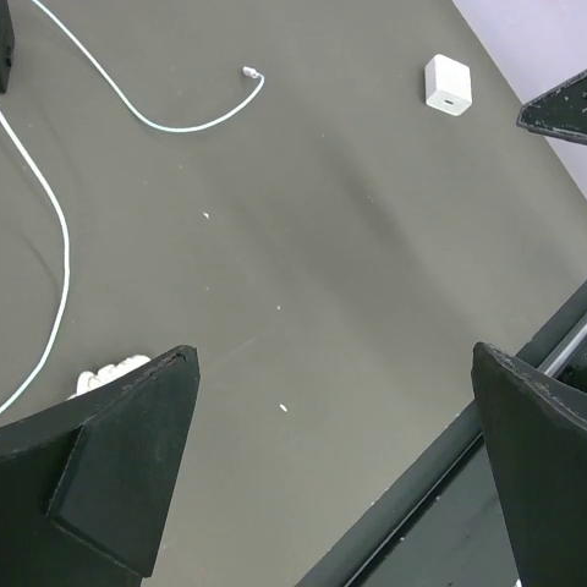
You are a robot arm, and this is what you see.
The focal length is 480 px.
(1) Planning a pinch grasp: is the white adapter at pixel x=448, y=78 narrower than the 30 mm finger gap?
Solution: No.
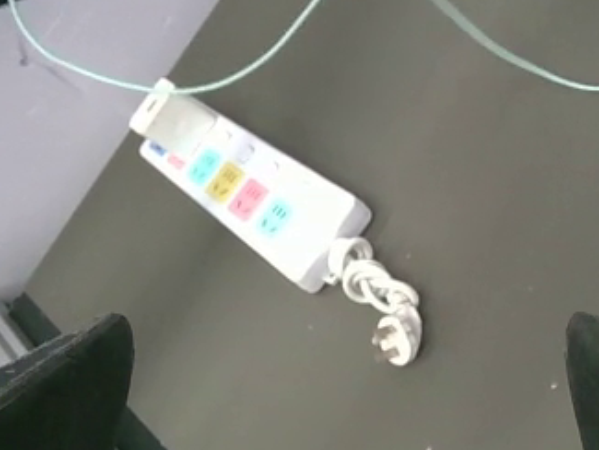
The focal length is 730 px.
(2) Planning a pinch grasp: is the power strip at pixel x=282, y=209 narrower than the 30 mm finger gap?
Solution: No.
